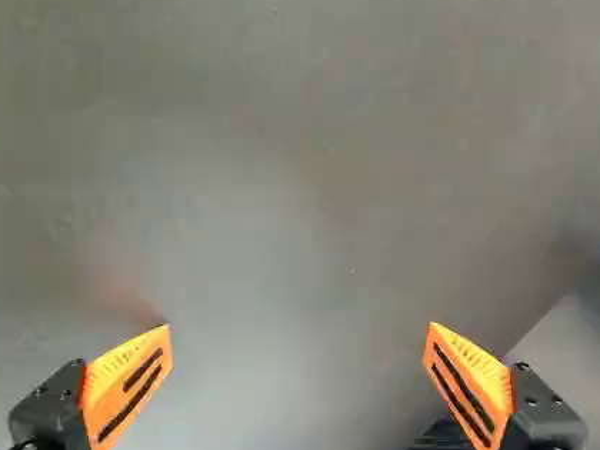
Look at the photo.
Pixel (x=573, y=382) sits 881mm from the camera.
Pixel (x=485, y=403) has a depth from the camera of 124mm.
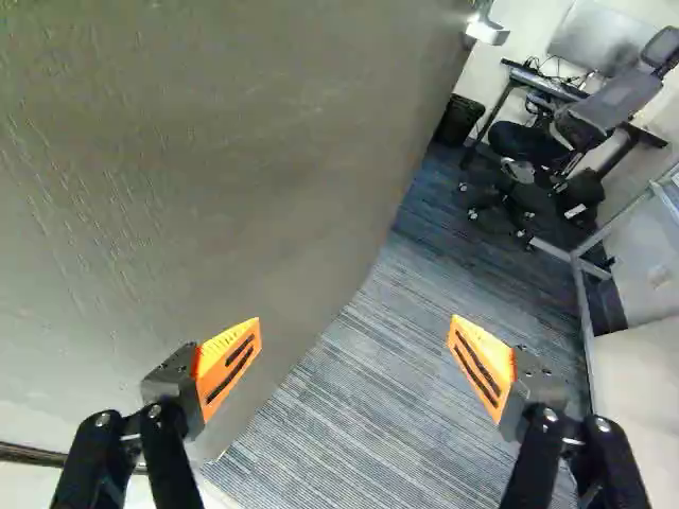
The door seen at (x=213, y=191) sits 202mm from the camera.
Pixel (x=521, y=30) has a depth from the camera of 2040mm.
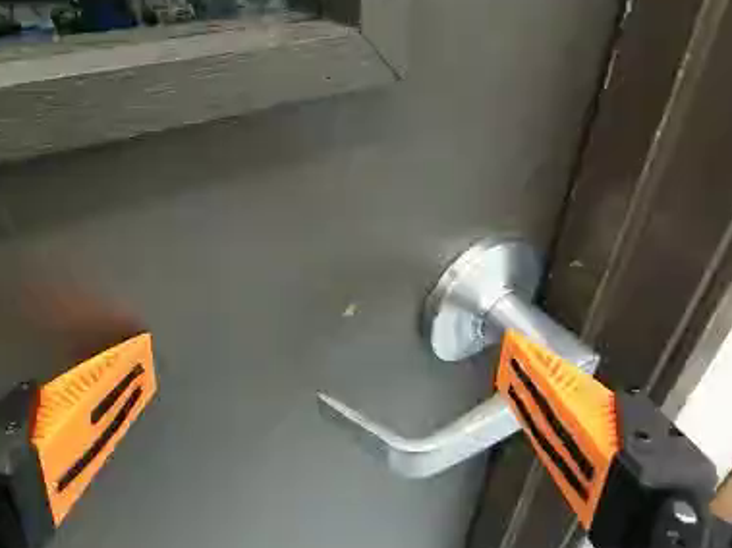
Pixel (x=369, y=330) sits 261mm from the camera.
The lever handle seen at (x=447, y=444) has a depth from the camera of 215mm.
